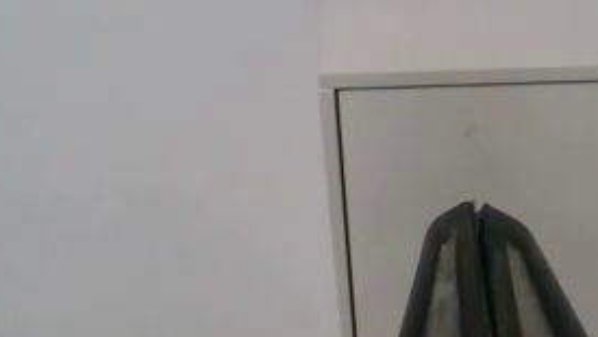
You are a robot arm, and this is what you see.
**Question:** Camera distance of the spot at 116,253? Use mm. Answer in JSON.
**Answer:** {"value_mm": 963}

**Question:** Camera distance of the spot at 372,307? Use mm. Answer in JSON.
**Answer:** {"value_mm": 574}

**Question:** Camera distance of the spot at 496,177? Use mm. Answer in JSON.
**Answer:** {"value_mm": 502}

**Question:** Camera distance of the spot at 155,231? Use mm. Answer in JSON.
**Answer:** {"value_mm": 939}

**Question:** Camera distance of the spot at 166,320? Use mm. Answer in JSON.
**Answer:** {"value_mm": 1029}

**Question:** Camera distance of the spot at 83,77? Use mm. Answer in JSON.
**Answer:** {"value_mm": 825}

